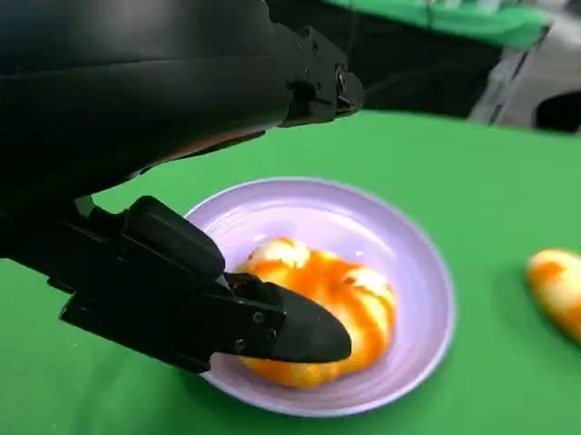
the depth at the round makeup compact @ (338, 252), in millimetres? can't see any round makeup compact
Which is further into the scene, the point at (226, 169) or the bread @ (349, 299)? the point at (226, 169)
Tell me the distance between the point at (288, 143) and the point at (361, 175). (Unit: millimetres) 101 millimeters
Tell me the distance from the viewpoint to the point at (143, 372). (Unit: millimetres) 205 millimeters
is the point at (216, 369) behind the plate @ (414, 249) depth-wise nope
